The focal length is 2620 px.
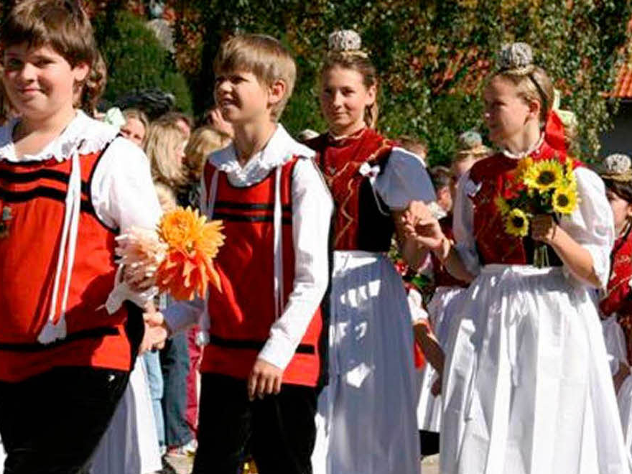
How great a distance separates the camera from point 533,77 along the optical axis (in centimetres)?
1086

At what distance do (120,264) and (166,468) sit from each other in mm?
7327

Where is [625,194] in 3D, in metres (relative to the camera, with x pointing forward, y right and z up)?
(15.11, 1.79, 0.25)

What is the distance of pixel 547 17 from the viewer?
30.1 m

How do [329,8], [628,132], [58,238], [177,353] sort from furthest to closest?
[628,132] > [329,8] > [177,353] > [58,238]

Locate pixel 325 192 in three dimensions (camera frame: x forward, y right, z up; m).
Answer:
(9.05, 0.03, 0.15)

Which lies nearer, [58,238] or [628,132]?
[58,238]

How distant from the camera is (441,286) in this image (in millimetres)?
15975

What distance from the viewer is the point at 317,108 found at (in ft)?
85.9

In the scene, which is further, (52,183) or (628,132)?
(628,132)

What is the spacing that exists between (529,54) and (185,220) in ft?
11.7

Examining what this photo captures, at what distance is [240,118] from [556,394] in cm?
212

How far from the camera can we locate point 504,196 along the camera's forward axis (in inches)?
417

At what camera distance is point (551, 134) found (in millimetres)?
10978

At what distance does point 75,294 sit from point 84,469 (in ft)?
1.70

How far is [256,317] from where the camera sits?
9.01m

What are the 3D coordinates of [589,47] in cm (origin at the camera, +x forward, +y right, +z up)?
(3220, 336, 232)

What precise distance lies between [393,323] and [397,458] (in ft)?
1.86

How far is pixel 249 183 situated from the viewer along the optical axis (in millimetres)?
9103

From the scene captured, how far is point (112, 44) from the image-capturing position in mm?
27773

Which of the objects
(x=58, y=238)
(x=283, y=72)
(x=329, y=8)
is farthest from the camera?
(x=329, y=8)

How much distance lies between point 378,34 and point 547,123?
55.8 feet

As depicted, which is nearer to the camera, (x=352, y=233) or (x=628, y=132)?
(x=352, y=233)
